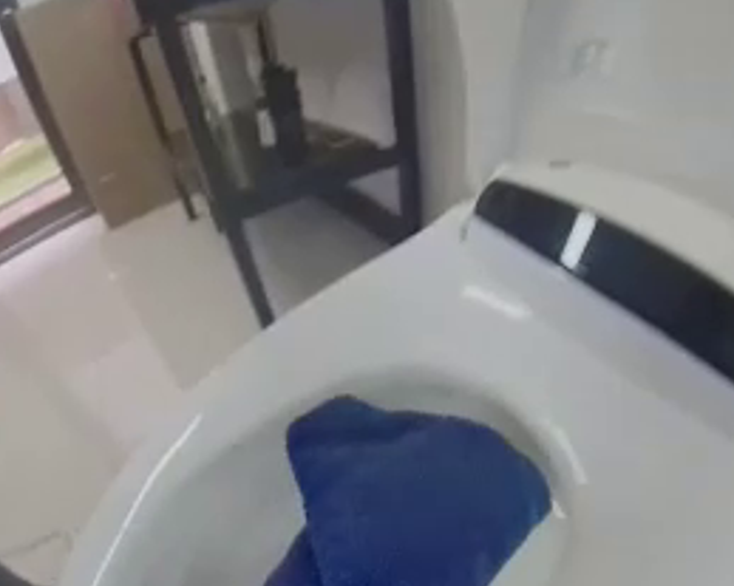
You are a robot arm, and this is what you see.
[INFO] d_depth(pixel (344, 134), pixel (687, 536)): 995 mm.
[INFO] pixel (100, 43) range from camera: 1862 mm.
[INFO] pixel (242, 188) z distance from camera: 973 mm.
[INFO] true distance pixel (100, 43) to pixel (242, 188): 1691 mm.
